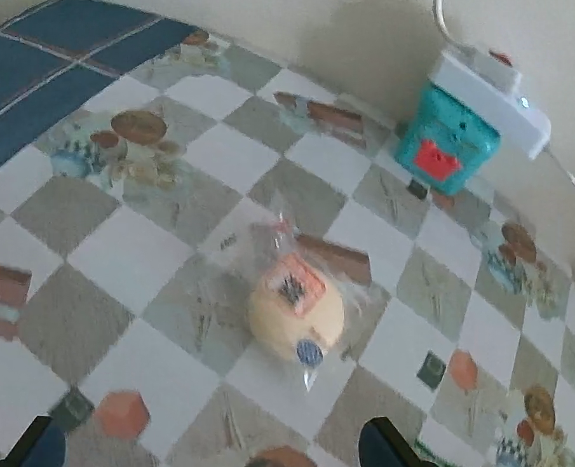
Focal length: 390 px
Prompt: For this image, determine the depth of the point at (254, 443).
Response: I'd estimate 20.0 centimeters.

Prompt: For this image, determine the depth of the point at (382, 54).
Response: I'd estimate 37.6 centimeters.

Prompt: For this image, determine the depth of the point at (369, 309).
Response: I'd estimate 27.1 centimeters.

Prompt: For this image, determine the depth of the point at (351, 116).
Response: I'd estimate 39.7 centimeters.

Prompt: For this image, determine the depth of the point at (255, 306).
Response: I'd estimate 21.1 centimeters.

